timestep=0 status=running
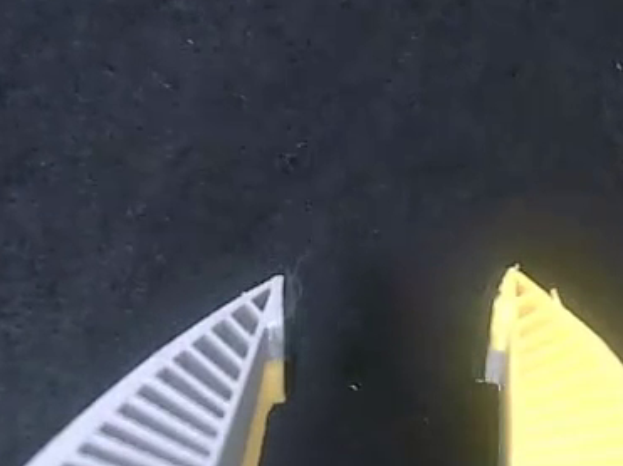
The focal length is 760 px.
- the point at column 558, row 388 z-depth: 100 millimetres
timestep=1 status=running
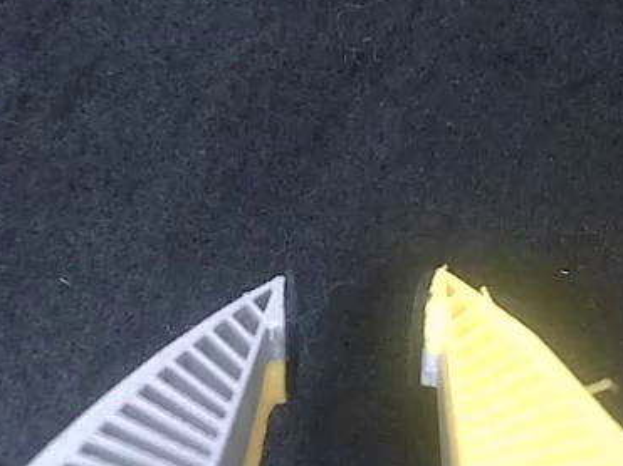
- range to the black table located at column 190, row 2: 153 millimetres
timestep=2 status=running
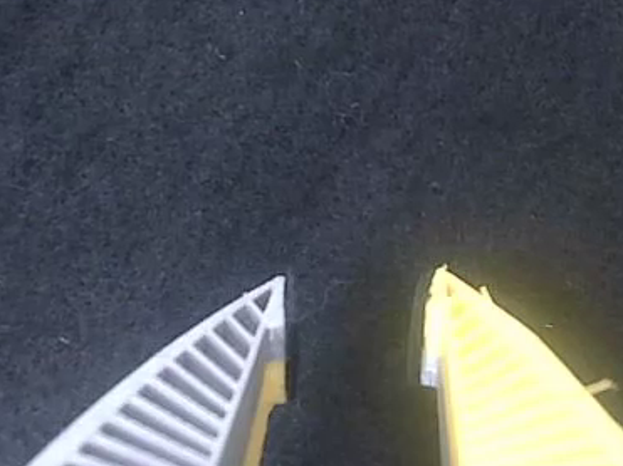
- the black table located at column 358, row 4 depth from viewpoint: 164 millimetres
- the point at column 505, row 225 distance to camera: 159 millimetres
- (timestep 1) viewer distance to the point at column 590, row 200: 152 millimetres
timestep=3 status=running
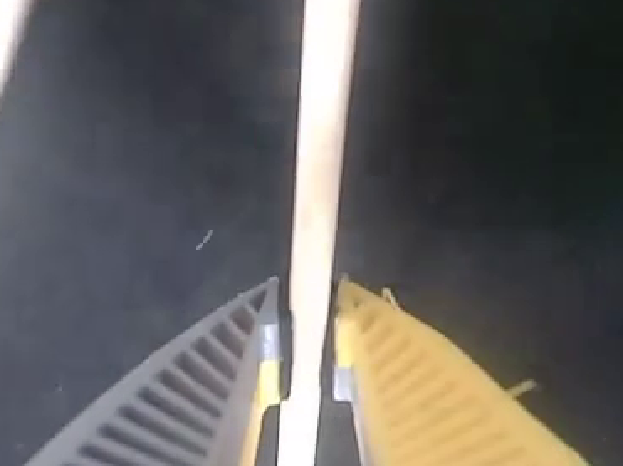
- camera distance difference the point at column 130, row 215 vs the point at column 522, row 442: 54 millimetres
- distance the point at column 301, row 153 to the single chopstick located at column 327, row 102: 11 millimetres
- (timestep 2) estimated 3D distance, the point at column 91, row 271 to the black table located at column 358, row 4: 79 millimetres
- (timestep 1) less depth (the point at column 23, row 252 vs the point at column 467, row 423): The point at column 467, row 423
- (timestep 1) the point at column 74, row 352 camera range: 150 millimetres
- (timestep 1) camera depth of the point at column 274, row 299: 124 millimetres
